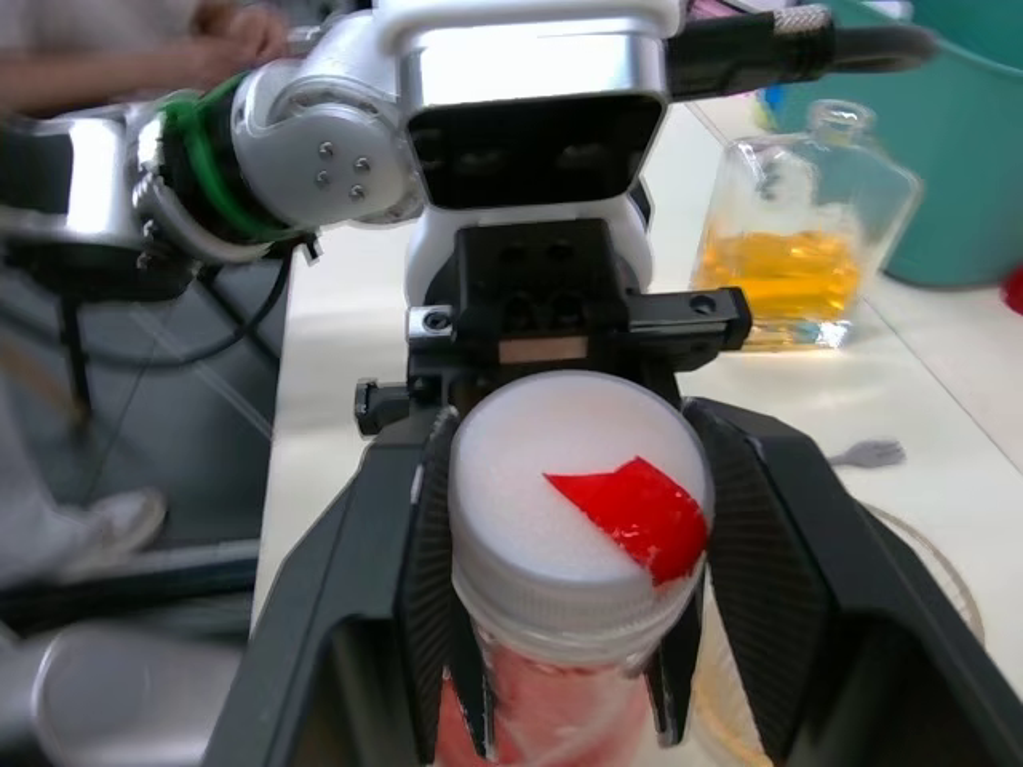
Q1. How broad is the cap? In millimeters, please. Number only.
A1. 34

Q2. Range to the cap? In millimeters, please. Number only.
A2. 81

